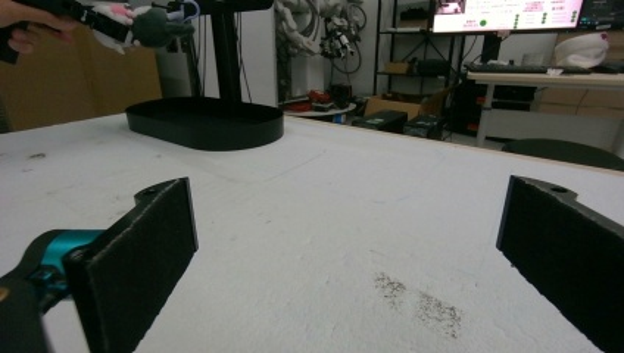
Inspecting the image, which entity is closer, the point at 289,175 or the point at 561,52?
the point at 289,175

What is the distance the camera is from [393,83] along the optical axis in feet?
10.701

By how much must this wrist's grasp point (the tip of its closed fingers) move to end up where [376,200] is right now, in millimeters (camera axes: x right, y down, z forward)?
(48, 15, 172)

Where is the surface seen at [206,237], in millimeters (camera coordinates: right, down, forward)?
(-77, 45, 235)

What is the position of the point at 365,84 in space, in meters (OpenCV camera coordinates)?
(0.565, -0.959, 3.350)

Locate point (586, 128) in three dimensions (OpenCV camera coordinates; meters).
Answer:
(1.301, -0.224, 1.503)

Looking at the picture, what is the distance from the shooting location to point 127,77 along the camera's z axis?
5.831ft

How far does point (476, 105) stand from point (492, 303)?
2796mm

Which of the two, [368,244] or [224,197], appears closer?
[368,244]

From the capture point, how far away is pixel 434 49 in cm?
293.4

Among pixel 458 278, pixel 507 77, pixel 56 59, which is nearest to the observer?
pixel 458 278

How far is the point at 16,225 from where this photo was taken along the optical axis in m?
0.254

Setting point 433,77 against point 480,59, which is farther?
point 433,77

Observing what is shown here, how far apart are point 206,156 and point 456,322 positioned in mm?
327

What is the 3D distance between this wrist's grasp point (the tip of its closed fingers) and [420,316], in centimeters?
9.8

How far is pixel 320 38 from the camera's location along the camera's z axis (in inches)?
115.60

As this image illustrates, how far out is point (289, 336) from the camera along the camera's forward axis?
0.514 feet

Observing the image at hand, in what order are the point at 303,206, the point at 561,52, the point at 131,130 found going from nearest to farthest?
the point at 303,206 → the point at 131,130 → the point at 561,52

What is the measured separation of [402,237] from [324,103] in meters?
2.904

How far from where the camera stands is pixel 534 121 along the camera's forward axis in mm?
1597

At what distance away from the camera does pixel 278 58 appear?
2873 mm

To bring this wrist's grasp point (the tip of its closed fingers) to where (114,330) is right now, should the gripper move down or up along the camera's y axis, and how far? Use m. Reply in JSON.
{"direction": "down", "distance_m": 0.021}

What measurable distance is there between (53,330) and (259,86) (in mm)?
2436

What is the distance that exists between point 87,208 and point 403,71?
10.014ft

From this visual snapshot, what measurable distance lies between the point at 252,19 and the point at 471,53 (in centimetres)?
189.5

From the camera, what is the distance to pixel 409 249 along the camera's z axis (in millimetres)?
219

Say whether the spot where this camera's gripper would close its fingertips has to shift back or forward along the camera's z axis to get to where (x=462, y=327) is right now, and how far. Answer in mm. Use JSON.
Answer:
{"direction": "forward", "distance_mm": 47}
